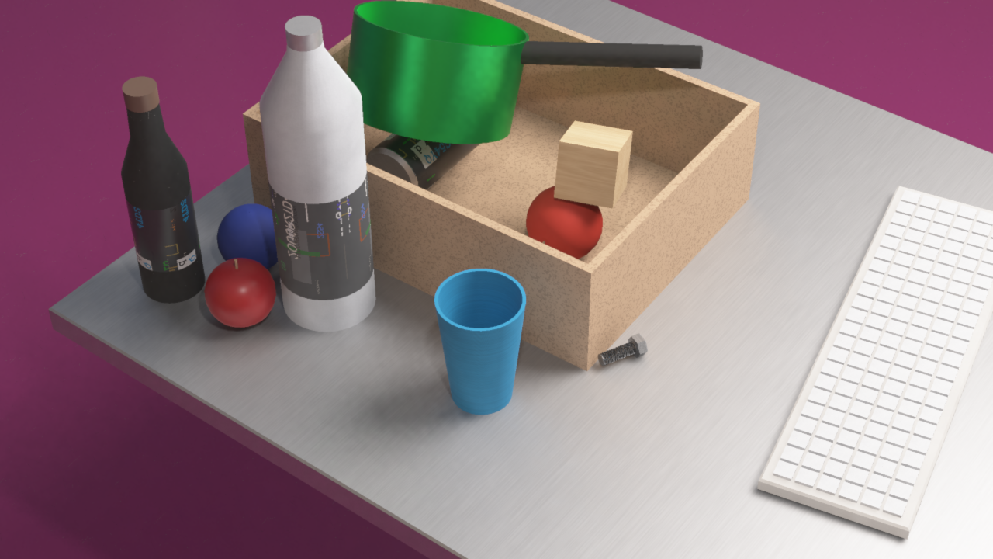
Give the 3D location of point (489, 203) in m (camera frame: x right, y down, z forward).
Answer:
(-0.007, -0.077, 1.749)

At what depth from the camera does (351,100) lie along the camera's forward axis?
4.841 feet

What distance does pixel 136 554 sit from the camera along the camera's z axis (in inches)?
86.59

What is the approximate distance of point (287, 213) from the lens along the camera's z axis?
152.9 cm

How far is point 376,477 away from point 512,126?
504 millimetres

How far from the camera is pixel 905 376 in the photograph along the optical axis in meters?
1.544

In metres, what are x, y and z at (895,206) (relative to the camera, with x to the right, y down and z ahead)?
(0.397, -0.072, 1.724)

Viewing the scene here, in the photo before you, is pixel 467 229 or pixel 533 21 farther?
pixel 533 21

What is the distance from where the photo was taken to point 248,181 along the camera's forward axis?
70.15 inches

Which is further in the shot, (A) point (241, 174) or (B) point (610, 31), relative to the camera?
(B) point (610, 31)

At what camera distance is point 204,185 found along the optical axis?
2750 mm

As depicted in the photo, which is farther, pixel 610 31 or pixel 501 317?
pixel 610 31

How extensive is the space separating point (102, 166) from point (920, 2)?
1.475 metres

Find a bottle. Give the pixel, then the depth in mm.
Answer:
(318, 184), 1498 mm

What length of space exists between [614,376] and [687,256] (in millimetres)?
171

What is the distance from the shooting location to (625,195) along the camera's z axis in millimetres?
1757

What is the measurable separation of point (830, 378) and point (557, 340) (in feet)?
0.809

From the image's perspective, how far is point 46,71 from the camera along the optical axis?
117.45 inches
